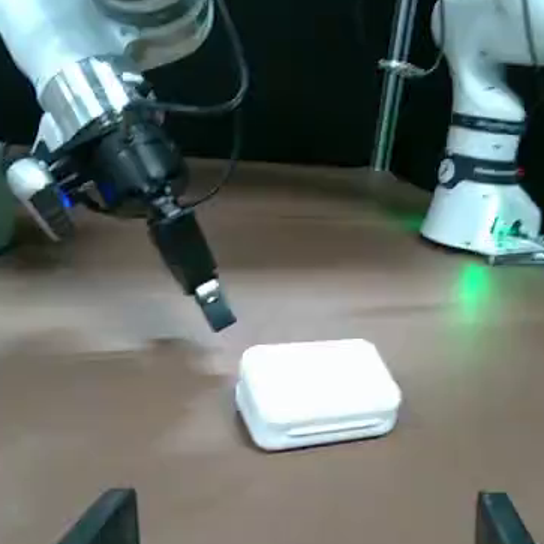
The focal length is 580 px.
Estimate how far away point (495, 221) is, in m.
0.907
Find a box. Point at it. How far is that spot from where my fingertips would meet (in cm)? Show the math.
Where the fingertips would meet: at (310, 499), depth ≈ 15.6 cm
Box: at (318, 390), depth ≈ 40.9 cm
Ahead = object depth − fingertip depth = 40.9 − 15.6 = 25.3 cm
Right of the fingertips ≈ -0.8 cm
Down from the fingertips ≈ 0.5 cm
Total distance = √(ahead² + right² + down²) = √(25.3² + (-0.8)² + 0.5²) = 25.3 cm
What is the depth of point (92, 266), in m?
0.669
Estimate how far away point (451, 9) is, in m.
0.860
